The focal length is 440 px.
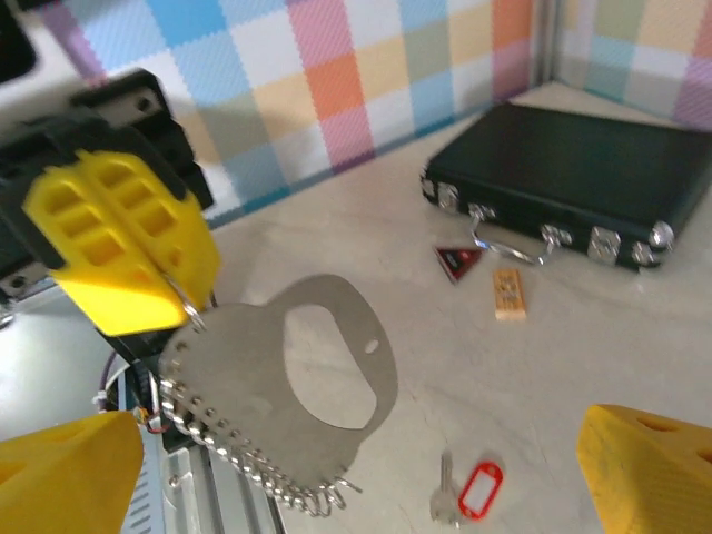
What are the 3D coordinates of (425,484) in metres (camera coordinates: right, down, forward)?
(0.062, 0.178, 0.358)

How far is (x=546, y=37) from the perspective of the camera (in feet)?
2.646

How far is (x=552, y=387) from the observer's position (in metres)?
0.392

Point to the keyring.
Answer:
[481,491]

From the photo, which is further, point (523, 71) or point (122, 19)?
point (523, 71)

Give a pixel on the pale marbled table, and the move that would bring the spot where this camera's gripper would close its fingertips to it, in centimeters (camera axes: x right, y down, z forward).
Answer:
[579,367], offset (20.9, 5.6, 30.8)

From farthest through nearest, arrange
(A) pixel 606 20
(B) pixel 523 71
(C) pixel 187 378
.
(B) pixel 523 71 → (A) pixel 606 20 → (C) pixel 187 378

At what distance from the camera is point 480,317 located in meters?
0.466

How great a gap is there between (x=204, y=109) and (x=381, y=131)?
12.23 inches

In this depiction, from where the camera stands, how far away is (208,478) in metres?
0.403

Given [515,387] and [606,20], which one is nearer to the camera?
[515,387]

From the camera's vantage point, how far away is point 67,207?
0.141 m

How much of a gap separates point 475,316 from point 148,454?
0.364 meters

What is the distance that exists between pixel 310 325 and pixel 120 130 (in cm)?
37.5

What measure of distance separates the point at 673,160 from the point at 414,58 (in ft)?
1.423

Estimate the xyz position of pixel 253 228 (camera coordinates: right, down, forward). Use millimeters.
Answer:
(-153, -62, 683)

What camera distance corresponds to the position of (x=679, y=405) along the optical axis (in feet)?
1.173

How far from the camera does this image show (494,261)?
0.519 m

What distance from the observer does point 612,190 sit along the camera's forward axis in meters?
0.466
